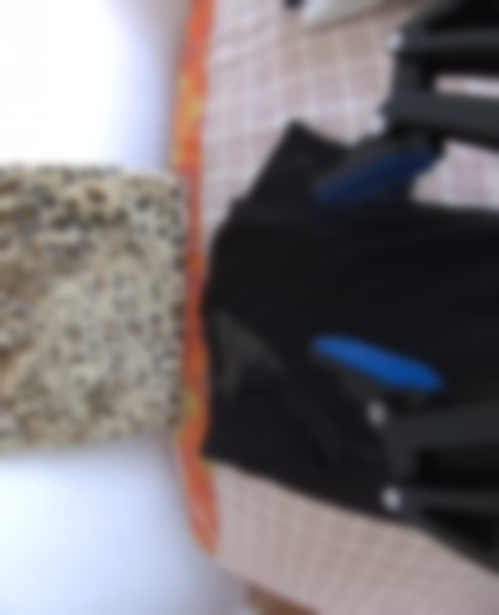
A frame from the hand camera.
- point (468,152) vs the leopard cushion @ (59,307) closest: Point (468,152)
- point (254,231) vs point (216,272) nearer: Point (254,231)
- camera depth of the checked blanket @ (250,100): 284 mm
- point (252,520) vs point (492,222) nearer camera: Point (492,222)
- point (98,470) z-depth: 419 mm
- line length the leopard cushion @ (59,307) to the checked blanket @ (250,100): 326 mm
